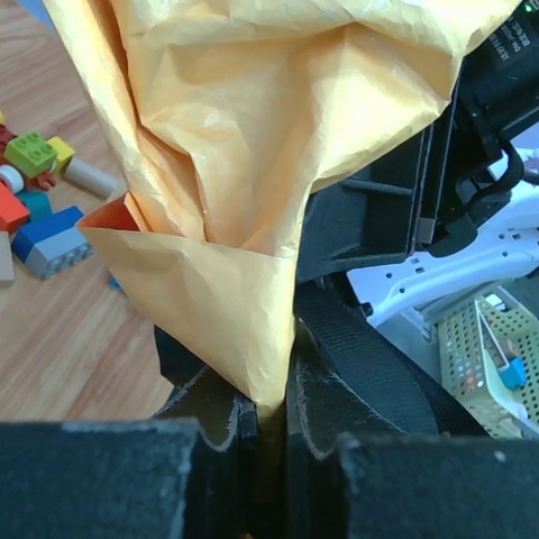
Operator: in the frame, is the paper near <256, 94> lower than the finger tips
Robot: no
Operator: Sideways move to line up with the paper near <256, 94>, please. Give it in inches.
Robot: left: 0.1 inches
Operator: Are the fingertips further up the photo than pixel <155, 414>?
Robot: yes
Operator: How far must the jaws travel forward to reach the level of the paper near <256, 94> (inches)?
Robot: 0.2 inches
